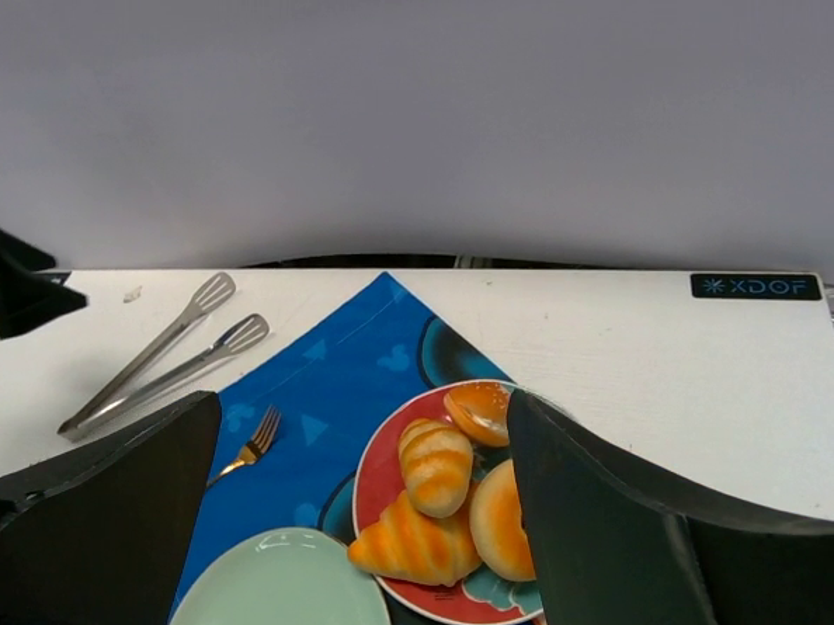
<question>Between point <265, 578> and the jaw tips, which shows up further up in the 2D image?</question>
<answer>the jaw tips</answer>
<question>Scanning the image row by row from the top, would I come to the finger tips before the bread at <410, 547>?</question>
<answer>yes</answer>
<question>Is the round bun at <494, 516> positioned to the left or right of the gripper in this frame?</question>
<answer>right</answer>
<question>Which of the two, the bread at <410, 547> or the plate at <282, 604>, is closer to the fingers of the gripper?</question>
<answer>bread</answer>
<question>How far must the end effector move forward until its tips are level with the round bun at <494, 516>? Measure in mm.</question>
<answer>72</answer>
